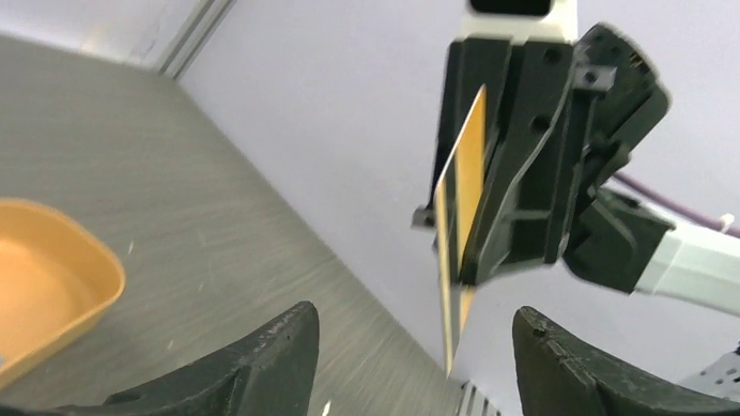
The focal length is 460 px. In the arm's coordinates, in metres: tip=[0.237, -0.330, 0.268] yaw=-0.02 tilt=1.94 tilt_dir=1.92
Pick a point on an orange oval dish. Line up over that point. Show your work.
Orange oval dish: pixel (46, 272)
Spot straight below the gripper: (414, 314)
Gap right in the picture ≈ -0.166 m
Gap up in the picture ≈ 0.184 m
Picture right, in the arm's axes = (cos(yaw), sin(yaw)) = (cos(-0.02), sin(-0.02)) = (1.000, -0.020)
Picture up, in the arm's axes = (-sin(yaw), cos(yaw)) = (0.020, 1.000)
Move = gap right × picture right + gap up × picture up = -0.166 × (1.000, -0.020) + 0.184 × (0.020, 1.000) = (-0.162, 0.187) m
Goal = tip + move = (0.237, -0.330) + (-0.162, 0.187) = (0.075, -0.143) m
Distance to move = √((-0.162)² + 0.187²) = 0.247 m
Lined up already (within 0.02 m)? 0.247 ≥ 0.02, so no
